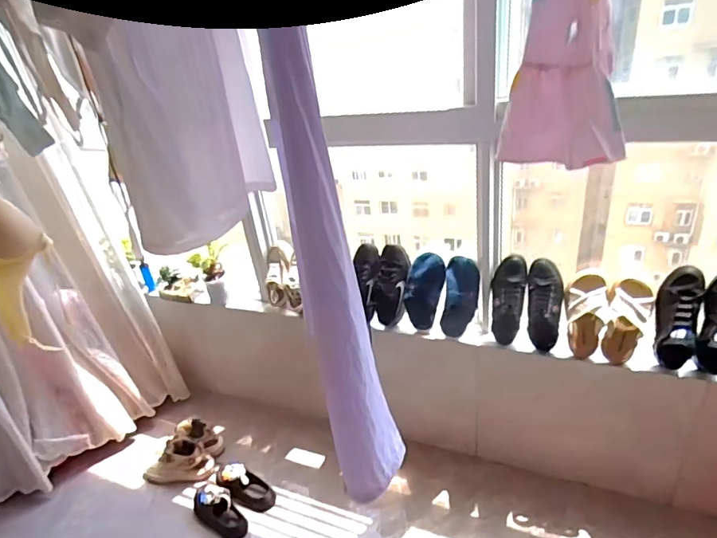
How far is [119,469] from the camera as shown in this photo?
6.035ft

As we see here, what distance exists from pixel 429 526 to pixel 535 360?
632mm

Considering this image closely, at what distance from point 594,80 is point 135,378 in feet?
6.729

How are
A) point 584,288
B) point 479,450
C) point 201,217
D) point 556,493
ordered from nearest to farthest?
point 201,217
point 584,288
point 556,493
point 479,450

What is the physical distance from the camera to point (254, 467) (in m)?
1.889

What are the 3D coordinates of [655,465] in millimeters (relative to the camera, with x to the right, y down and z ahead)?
(892, 595, 1465)

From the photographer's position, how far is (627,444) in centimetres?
150.2

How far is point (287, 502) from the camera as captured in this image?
5.413 ft

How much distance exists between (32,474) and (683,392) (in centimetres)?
220.4

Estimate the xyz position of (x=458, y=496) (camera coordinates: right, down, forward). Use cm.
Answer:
(33.4, 76.9, 160.6)

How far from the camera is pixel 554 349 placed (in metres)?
1.446

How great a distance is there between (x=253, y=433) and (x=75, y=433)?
672 millimetres

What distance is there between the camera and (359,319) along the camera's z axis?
66.0cm

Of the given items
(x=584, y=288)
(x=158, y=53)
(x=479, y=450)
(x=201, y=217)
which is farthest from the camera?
(x=479, y=450)

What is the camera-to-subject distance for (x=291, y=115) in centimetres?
53.3

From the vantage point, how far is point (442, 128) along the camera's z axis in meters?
1.511

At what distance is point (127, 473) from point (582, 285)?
1741 mm

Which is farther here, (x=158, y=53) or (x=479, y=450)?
(x=479, y=450)

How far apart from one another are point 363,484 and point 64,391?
163.0cm

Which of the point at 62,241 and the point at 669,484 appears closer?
the point at 669,484

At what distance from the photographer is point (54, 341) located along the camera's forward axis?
1731 mm

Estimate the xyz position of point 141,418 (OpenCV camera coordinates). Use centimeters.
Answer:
(-93.1, 64.2, 203.6)
